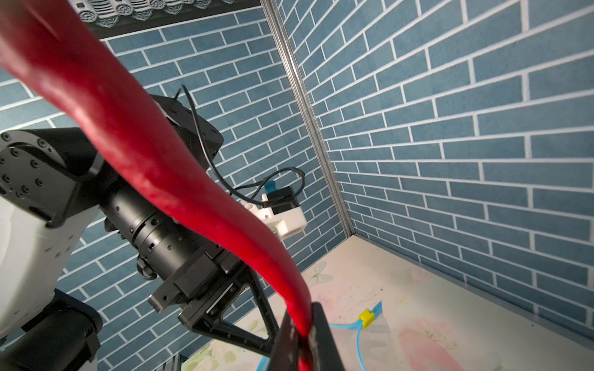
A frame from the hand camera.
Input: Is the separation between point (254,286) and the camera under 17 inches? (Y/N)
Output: Y.
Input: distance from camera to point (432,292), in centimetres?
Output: 52.1 centimetres.
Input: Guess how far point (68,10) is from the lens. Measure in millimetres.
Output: 39 millimetres.
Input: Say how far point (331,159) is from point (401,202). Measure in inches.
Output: 12.0 inches.
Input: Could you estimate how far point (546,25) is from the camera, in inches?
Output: 9.8 inches.
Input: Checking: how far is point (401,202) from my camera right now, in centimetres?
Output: 59.4 centimetres.
